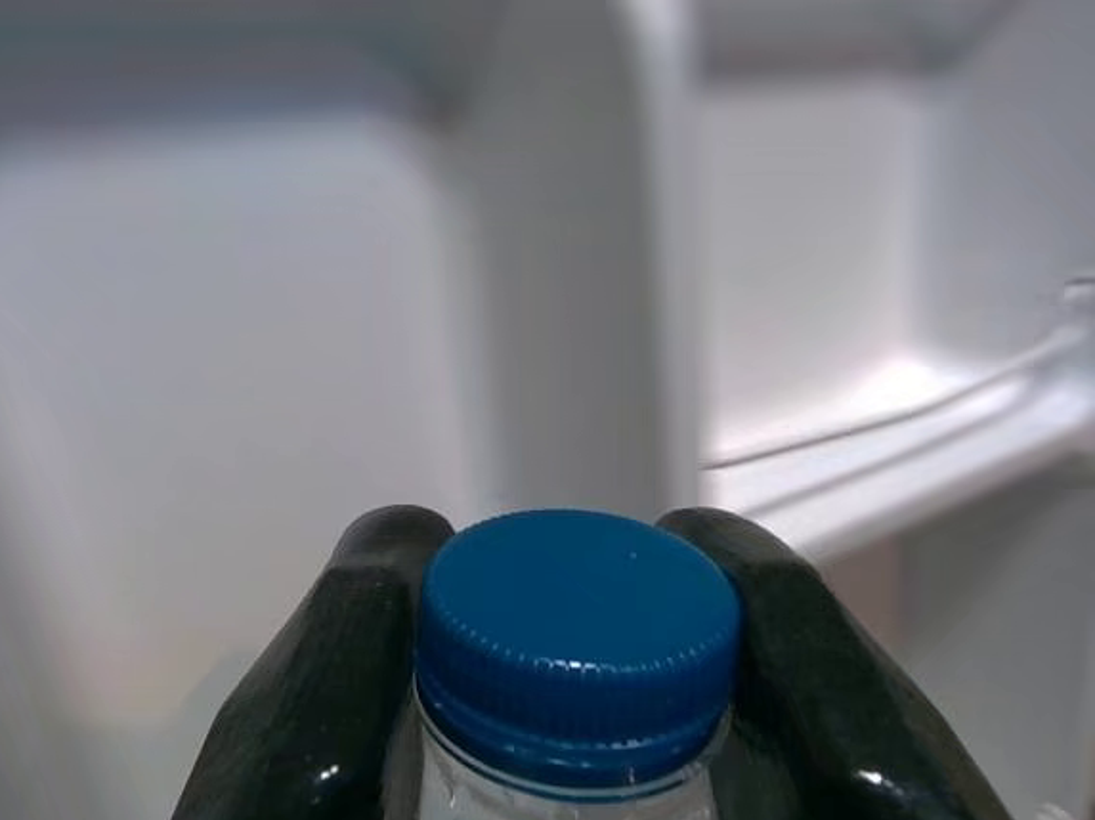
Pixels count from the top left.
**Question:** Grasp planning: width of the blue cap at [579, 641]?
A) 1.6 cm
B) 4.6 cm
C) 2.7 cm
**Answer:** C

